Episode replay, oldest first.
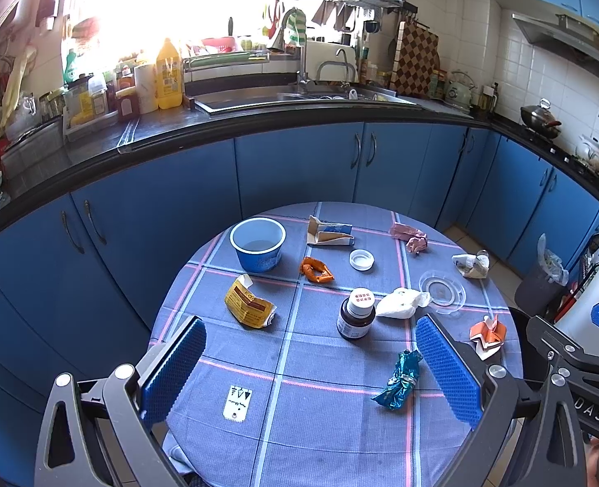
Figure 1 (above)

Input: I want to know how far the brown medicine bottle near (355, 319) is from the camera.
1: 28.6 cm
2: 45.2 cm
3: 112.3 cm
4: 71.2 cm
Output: 1
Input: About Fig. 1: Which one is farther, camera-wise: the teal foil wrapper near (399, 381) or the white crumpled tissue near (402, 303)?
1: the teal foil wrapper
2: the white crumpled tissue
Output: 2
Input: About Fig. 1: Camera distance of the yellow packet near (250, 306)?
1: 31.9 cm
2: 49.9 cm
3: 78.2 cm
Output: 1
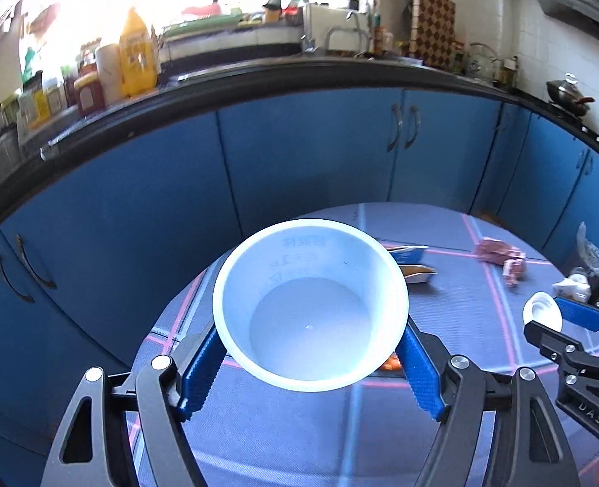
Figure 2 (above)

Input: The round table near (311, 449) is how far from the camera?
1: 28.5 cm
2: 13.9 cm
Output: 2
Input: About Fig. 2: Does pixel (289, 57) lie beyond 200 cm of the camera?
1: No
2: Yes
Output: 1
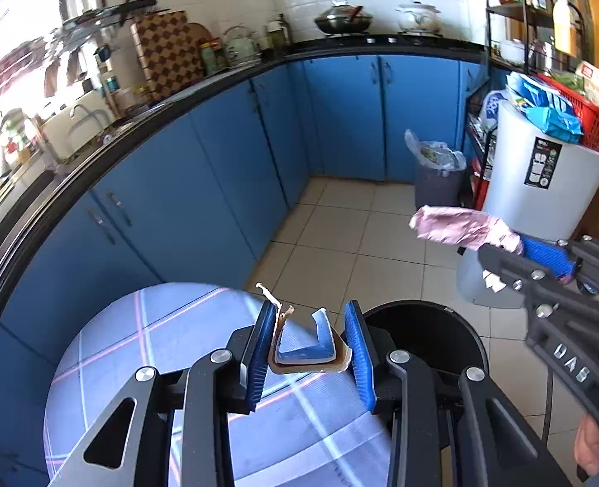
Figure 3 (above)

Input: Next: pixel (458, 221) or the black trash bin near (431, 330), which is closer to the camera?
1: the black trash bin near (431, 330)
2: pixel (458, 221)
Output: 2
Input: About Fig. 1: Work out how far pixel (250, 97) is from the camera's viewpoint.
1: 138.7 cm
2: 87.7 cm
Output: 2
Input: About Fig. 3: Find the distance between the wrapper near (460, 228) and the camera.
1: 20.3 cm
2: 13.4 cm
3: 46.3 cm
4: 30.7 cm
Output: 2
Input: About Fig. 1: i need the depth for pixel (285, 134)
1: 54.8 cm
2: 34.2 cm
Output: 1
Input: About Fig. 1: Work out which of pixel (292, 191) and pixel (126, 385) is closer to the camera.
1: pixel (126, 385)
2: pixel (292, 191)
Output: 1
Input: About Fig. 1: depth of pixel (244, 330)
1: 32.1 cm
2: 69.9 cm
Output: 1
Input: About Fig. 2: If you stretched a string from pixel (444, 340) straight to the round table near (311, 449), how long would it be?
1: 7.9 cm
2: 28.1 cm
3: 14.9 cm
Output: 3
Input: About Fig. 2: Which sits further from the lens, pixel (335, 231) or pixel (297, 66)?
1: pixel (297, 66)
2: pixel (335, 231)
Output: 1
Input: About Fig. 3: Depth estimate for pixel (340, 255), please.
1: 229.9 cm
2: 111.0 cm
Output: 2
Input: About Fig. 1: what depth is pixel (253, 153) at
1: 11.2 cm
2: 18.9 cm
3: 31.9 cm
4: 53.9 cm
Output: 4
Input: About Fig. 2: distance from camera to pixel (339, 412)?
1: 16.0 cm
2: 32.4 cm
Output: 1
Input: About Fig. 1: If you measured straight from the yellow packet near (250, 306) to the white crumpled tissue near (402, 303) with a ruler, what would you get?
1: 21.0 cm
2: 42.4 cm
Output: 1
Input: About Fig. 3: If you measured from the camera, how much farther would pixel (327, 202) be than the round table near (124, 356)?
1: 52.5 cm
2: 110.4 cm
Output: 2
